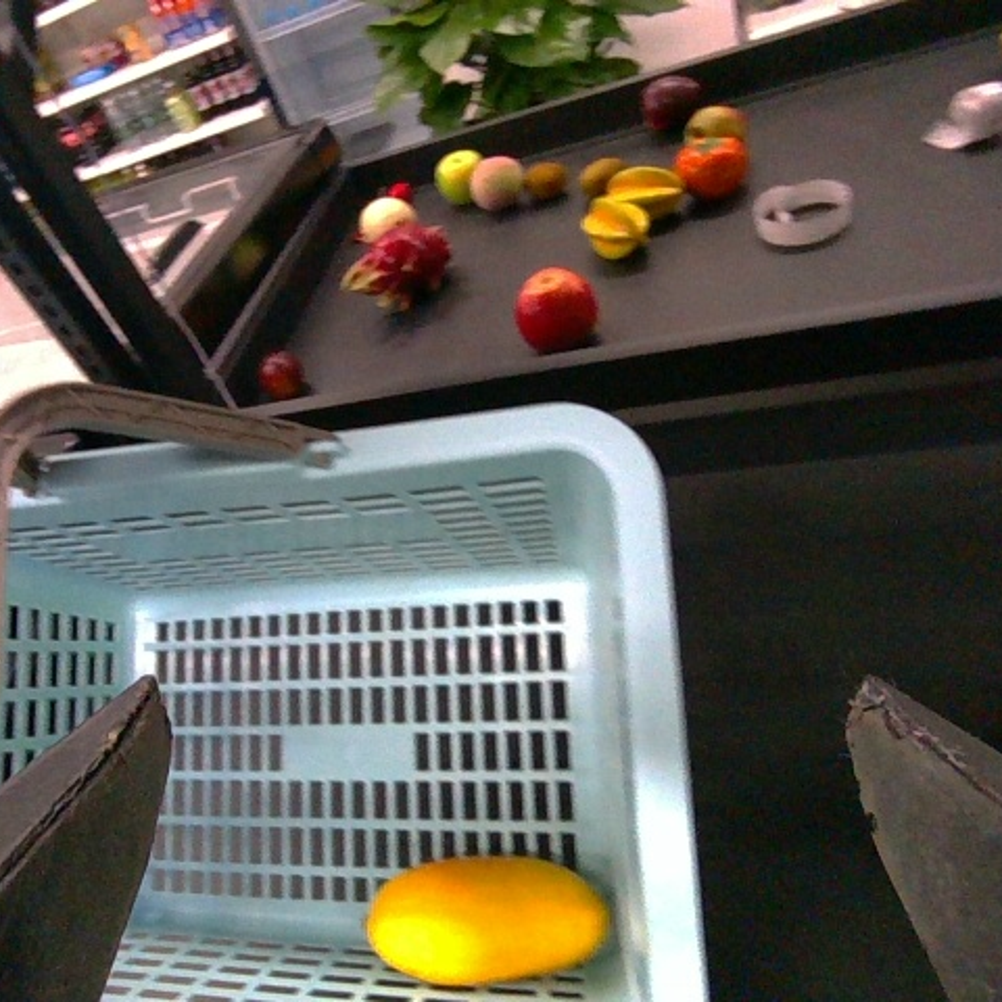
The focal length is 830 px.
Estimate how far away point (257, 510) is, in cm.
37.9
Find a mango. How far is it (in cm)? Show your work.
Location: (485, 921)
Edges: (366, 921), (610, 921)
Span in pixels = 610 − 366 = 244 px
Actual span ≈ 12.1 cm
Depth = focal length × actual span / span in pixels = 830 × 12.1 / 244 = 41.2 cm
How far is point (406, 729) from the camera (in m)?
0.501
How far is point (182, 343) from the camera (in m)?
0.963
